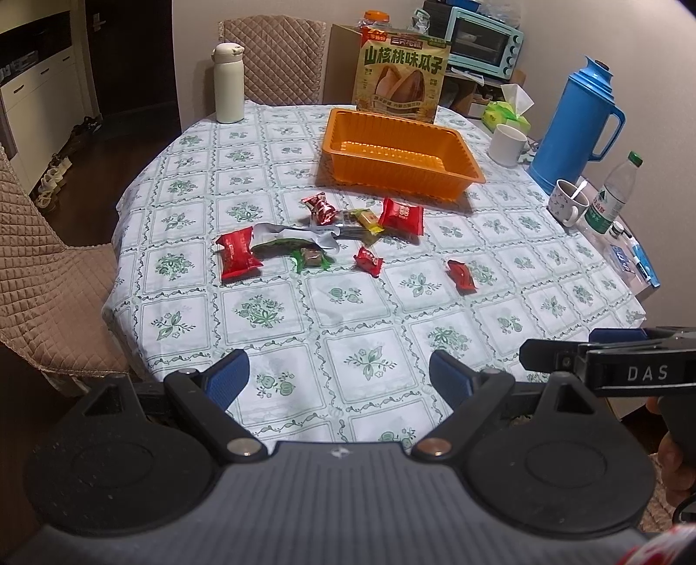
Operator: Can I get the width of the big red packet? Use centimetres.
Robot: 4.2 centimetres
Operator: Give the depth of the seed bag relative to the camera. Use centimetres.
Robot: 60.7 centimetres
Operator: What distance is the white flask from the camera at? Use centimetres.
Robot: 58.5 centimetres
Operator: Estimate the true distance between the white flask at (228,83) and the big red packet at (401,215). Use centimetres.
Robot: 48.8 centimetres
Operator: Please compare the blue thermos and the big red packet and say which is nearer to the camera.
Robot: the big red packet
